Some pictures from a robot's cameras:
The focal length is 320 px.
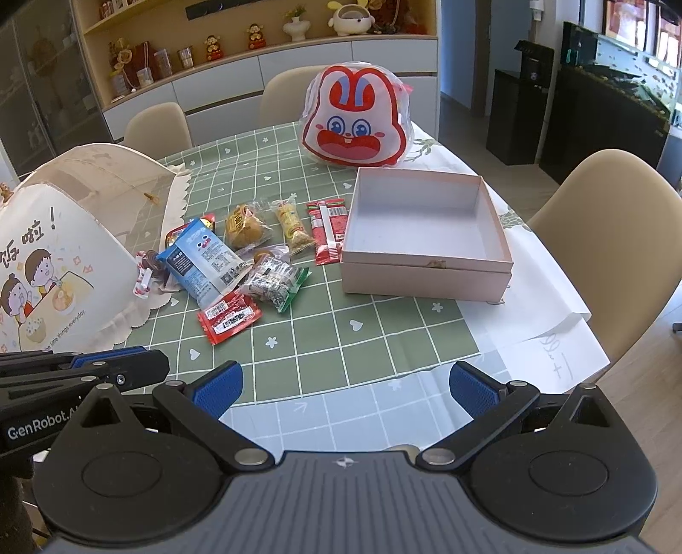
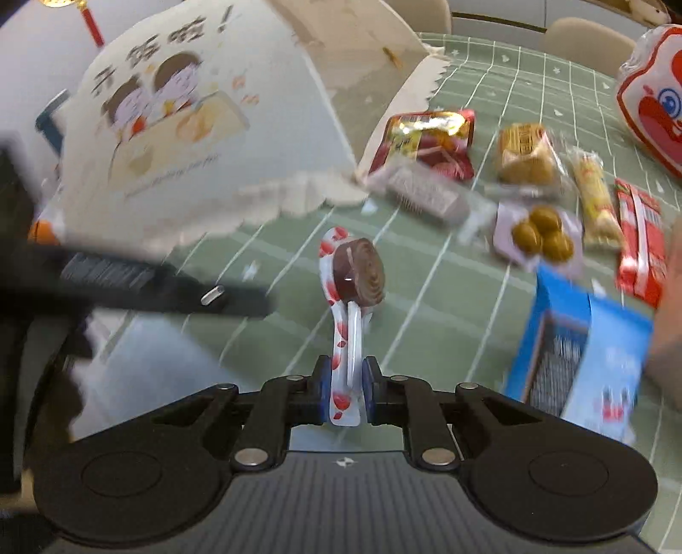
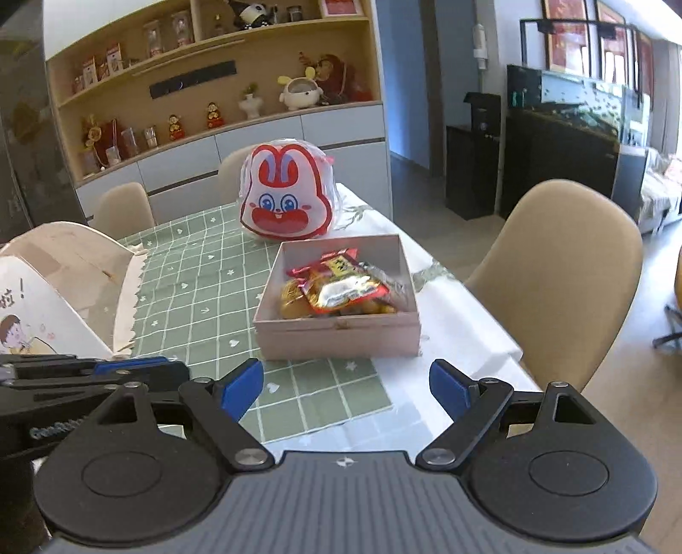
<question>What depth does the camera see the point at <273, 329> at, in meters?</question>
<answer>about 0.365 m</answer>
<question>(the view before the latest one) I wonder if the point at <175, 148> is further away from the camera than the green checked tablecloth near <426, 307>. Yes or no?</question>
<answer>yes</answer>
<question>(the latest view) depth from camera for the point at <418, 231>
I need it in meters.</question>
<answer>about 2.242 m</answer>
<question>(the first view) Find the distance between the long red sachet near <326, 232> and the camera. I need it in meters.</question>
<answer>about 0.457 m</answer>
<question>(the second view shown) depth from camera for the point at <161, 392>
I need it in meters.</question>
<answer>about 0.200 m</answer>
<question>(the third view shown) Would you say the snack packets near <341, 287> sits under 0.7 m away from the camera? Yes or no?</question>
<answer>yes</answer>
